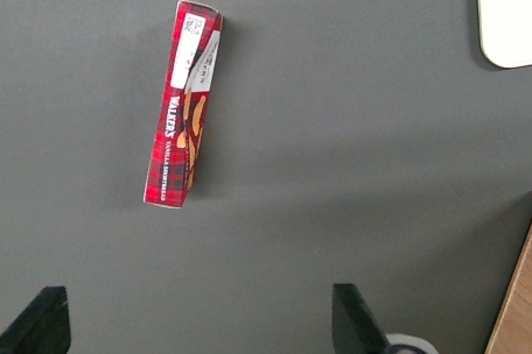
Lateral shift needed to align the end effector with the box near (184, 104) (mm)? Answer in a sentence. With respect to the gripper tips, the lateral displacement of the box near (184, 104) is 34 mm to the left.
The box near (184, 104) — how far ahead of the fingertips along the approach axis (mm)? Answer in a sentence. Along the gripper's pointing direction, the box near (184, 104) lies ahead of the fingertips by 324 mm.
